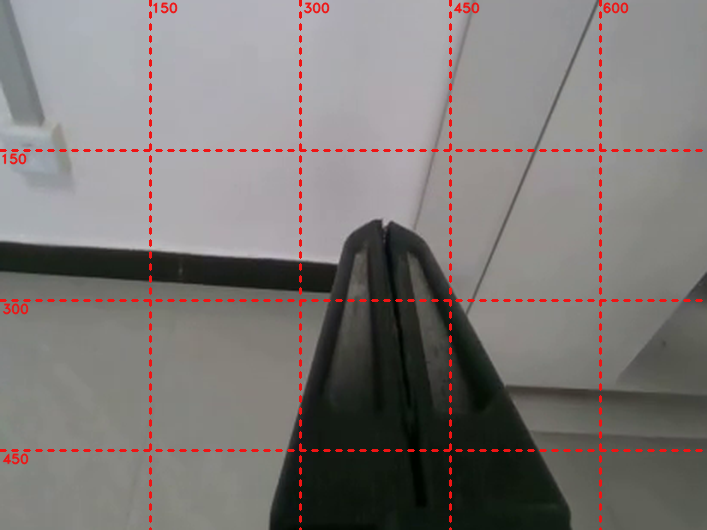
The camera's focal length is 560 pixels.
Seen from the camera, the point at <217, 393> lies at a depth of 31 inches.
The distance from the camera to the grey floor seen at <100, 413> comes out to 29 inches.
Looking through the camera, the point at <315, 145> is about 29 inches away.
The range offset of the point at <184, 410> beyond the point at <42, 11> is 6 inches.
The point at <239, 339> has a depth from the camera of 33 inches.
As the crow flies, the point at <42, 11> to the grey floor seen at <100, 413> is 20 inches.
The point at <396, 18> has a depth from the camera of 25 inches.
